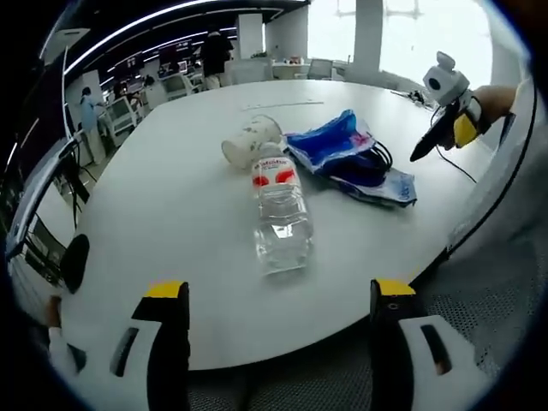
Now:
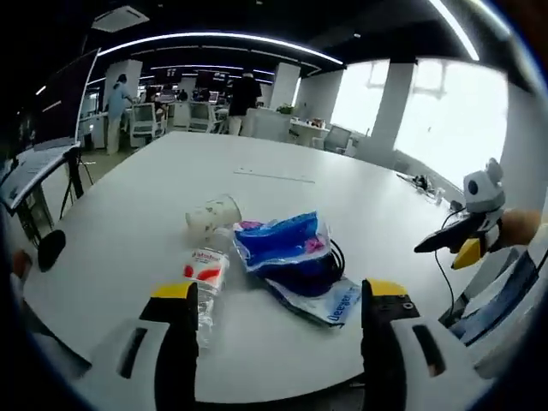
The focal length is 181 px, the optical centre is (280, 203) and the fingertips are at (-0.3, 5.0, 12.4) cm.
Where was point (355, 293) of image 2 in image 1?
[407, 177]
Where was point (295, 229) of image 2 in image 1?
[338, 127]
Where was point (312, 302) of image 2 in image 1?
[378, 190]
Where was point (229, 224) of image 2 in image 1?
[273, 138]
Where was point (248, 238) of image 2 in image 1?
[301, 141]
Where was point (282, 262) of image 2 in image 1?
[342, 155]
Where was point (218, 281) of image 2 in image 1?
[297, 180]
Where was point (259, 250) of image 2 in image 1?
[314, 151]
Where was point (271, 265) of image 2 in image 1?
[333, 160]
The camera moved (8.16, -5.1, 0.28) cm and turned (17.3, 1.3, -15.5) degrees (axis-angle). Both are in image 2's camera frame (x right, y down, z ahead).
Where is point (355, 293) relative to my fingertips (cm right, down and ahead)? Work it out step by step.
Match in image 1: (407, 177)
Lens distortion: too large to triangulate
Estimated depth: about 23.9 cm
Right of the camera: about 11.8 cm
Down from the camera: about 14.0 cm
Offset = (right, down, depth) - fingertips = (11.8, 14.0, 23.9) - (-0.3, 5.0, 12.4) = (12.1, 9.0, 11.5) cm
If I closed now, would that point be between the fingertips? no
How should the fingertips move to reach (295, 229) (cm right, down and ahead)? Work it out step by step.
Match in image 1: (338, 127)
Lens distortion: too large to triangulate
Estimated depth: about 26.9 cm
Right of the camera: about 2.4 cm
Down from the camera: about 3.8 cm
Offset = (right, down, depth) - fingertips = (2.4, 3.8, 26.9) - (-0.3, 5.0, 12.4) = (2.7, -1.2, 14.5) cm
If I closed now, would that point be between the fingertips? no
